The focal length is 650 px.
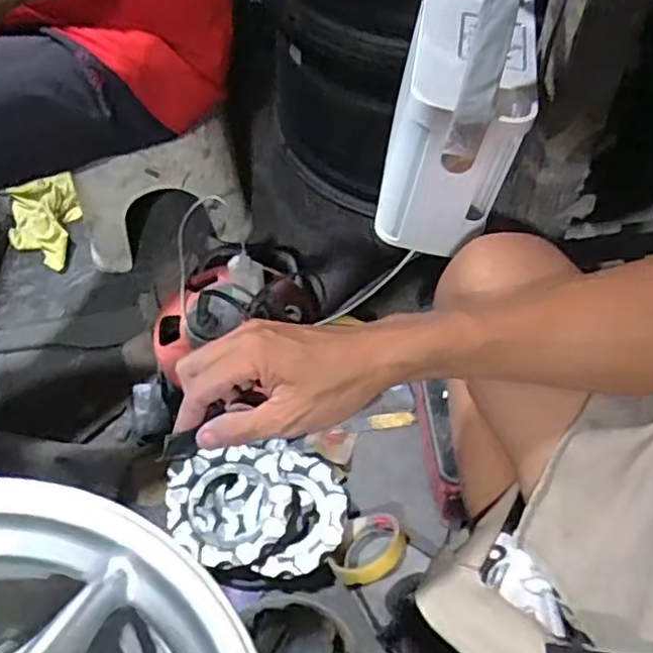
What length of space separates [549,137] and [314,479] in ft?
1.48

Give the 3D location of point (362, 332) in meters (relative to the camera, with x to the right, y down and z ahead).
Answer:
(0.023, 0.004, 0.415)

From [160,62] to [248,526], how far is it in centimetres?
51.1

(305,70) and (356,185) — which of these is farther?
(356,185)

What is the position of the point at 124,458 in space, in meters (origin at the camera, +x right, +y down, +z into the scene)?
(-0.244, 0.160, 0.786)

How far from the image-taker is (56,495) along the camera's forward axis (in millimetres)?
468

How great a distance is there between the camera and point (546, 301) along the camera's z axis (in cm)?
41.6

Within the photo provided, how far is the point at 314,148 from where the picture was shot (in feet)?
3.24

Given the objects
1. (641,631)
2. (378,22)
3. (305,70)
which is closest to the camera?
(641,631)

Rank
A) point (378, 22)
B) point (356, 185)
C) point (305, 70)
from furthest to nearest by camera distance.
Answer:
point (356, 185)
point (305, 70)
point (378, 22)

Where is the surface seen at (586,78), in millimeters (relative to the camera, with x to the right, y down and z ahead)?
(202, -193, 500)

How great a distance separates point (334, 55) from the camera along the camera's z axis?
31.87 inches

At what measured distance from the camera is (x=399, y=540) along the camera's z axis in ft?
2.32

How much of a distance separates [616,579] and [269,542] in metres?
0.40

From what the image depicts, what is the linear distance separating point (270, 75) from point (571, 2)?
0.64m

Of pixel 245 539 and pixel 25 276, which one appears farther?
pixel 25 276

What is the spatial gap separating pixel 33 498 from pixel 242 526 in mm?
315

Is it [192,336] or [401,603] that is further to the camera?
[192,336]

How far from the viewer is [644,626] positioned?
0.39 metres

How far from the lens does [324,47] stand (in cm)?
80.9

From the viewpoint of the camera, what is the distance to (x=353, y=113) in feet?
2.94

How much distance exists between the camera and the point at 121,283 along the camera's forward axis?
95.9 centimetres

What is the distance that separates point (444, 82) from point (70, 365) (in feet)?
2.04
